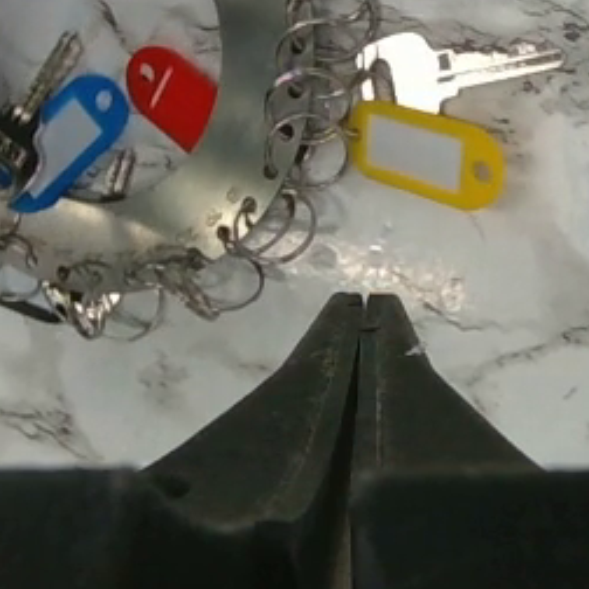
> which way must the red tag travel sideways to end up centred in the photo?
right
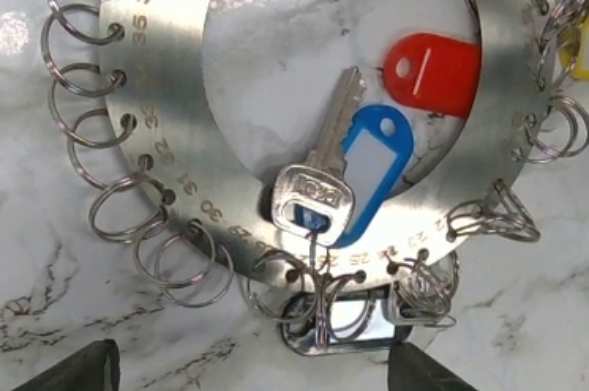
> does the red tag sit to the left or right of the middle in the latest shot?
right
